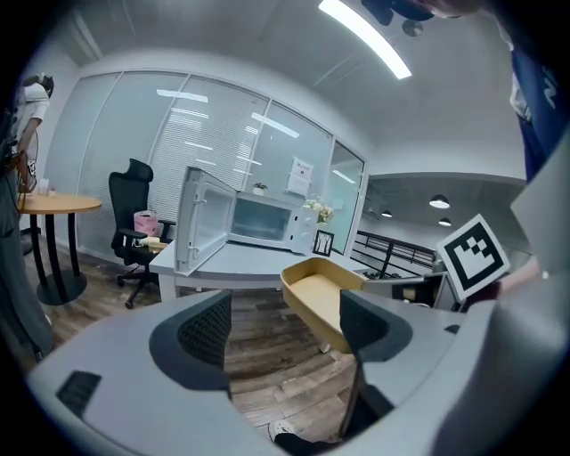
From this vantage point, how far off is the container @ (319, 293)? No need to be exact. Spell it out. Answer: twenty-two centimetres
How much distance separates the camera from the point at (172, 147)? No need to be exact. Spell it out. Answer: one hundred two centimetres
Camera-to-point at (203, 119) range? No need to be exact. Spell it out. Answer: one hundred nine centimetres
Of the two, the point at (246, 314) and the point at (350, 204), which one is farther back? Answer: the point at (350, 204)
